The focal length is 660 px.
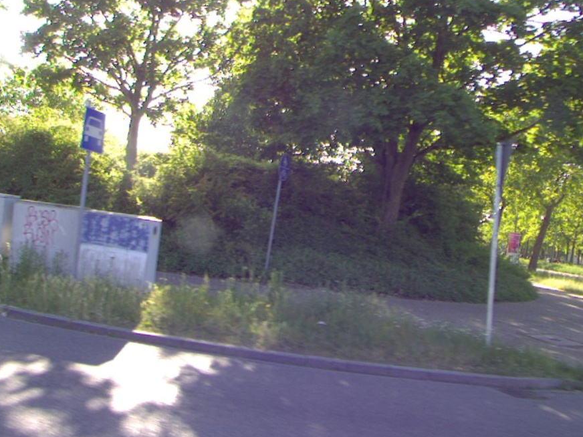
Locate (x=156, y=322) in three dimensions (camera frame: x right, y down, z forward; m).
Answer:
(-1.78, 1.31, 8.57)

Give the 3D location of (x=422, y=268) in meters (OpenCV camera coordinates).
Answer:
(3.55, 1.32, 17.95)

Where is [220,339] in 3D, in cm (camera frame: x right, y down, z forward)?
(-89, 147, 826)

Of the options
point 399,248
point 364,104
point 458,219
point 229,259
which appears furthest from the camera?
point 458,219

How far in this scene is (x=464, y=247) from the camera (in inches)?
842

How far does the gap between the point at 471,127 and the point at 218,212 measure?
6478mm

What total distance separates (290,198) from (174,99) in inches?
175

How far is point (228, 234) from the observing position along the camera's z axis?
16.9 metres

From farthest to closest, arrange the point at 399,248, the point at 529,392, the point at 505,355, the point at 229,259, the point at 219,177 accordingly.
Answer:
1. the point at 399,248
2. the point at 219,177
3. the point at 229,259
4. the point at 505,355
5. the point at 529,392

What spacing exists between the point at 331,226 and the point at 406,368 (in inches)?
403

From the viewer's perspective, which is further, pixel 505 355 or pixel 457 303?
pixel 457 303

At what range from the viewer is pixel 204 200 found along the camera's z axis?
15.6m

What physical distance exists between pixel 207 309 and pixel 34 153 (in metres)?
11.9

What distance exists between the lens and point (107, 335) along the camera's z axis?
8.04 meters

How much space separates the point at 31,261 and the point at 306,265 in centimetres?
685

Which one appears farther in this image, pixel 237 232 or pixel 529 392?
pixel 237 232

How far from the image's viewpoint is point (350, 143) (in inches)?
621

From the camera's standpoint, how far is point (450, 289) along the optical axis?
1661 centimetres

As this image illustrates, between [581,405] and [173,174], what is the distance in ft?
36.5

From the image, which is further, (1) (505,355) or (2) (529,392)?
(1) (505,355)

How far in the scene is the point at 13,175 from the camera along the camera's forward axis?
18382mm

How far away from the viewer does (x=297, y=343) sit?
8471mm

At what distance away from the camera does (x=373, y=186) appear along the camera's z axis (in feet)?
69.8
